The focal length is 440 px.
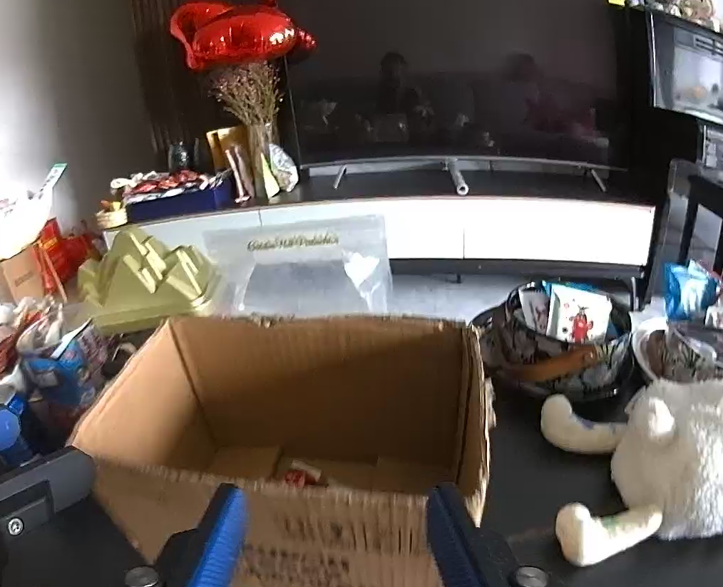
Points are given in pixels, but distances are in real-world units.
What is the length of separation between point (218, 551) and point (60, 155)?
313.1 centimetres

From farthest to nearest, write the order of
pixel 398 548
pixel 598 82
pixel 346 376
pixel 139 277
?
pixel 598 82 → pixel 139 277 → pixel 346 376 → pixel 398 548

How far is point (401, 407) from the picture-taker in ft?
1.07

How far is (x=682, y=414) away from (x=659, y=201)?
1.31 m

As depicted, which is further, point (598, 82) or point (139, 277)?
point (598, 82)

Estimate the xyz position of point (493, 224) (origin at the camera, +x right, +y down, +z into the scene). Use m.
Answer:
(0.411, -0.224, 1.326)

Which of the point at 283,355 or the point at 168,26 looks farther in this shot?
the point at 168,26

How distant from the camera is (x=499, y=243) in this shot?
4.437 feet

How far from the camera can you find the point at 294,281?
1.576 feet

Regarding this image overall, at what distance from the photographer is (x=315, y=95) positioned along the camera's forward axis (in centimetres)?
147.1

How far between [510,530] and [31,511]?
1.064 feet

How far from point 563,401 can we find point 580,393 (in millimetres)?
52

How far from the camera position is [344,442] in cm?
35.5

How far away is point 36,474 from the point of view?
0.307 feet

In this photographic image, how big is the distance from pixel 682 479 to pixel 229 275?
0.48 metres

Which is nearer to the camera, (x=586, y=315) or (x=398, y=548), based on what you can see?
(x=398, y=548)

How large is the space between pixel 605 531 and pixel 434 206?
3.800 feet

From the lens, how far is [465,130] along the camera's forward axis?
1.50m

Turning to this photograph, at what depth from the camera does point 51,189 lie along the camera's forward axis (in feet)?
1.58

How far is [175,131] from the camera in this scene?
1.65 meters

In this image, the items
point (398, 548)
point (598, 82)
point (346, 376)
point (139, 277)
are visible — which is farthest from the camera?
point (598, 82)

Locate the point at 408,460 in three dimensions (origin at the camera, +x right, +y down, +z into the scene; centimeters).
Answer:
(4.2, 14.1, 35.3)

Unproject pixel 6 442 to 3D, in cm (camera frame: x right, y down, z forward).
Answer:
(-14.5, 5.3, 12.7)
